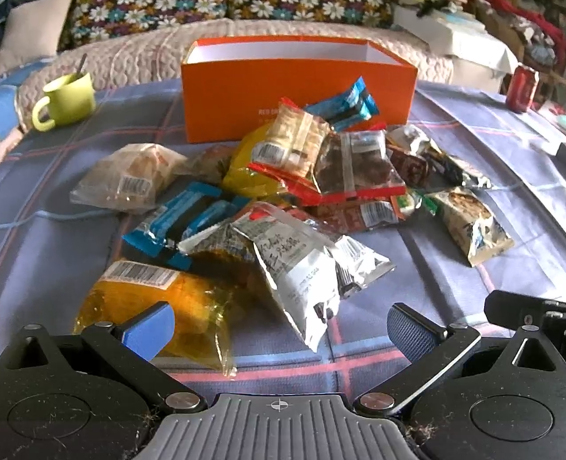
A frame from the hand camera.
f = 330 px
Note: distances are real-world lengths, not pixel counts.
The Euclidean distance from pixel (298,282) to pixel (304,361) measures 2 in.
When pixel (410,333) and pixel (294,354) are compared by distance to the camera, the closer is pixel (410,333).
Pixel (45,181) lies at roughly 13 in from the camera.
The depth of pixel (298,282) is 8 in.
